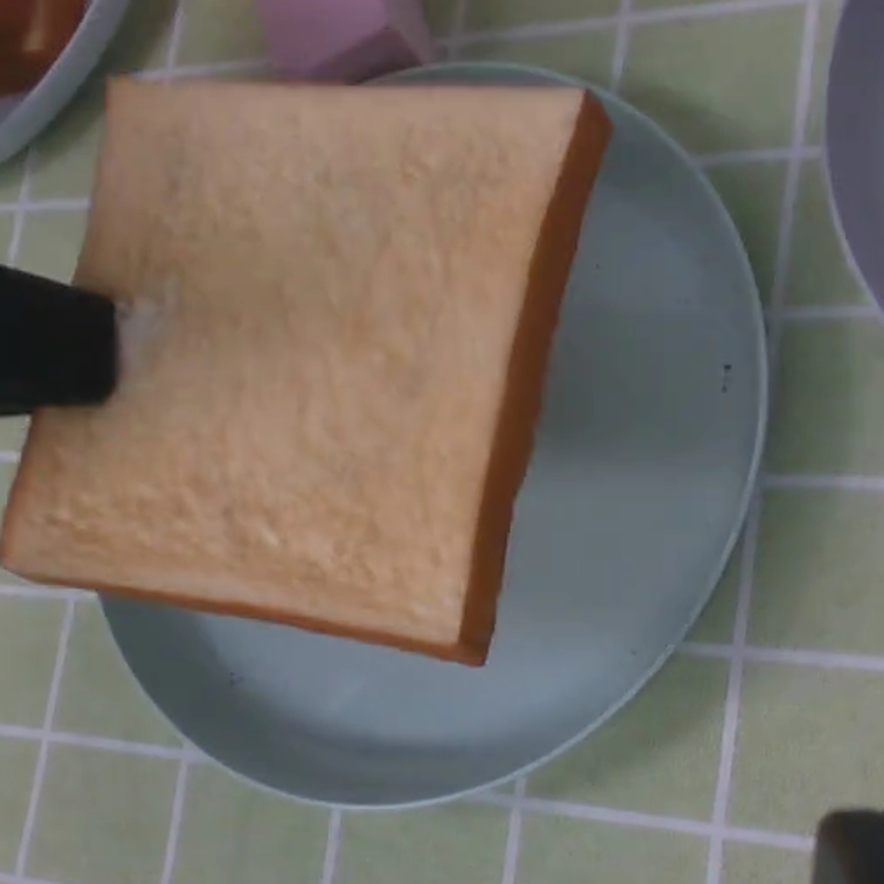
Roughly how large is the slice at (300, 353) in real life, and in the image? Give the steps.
Physical size: about 11.8 cm
Endpoints: (239, 613), (363, 88)
Size in pixels = sqrt((363 - 239)^2 + (613 - 88)^2) = 539 px
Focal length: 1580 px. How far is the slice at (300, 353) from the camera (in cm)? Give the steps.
Depth = focal length * physical size / size in pixels = 1580 * 11.8 / 539 = 34.6 cm
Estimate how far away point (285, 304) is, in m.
0.347
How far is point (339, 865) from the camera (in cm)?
38.6
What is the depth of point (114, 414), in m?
0.358
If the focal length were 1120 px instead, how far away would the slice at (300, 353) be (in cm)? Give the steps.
Depth = focal length * physical size / size in pixels = 1120 * 11.8 / 539 = 24.5 cm
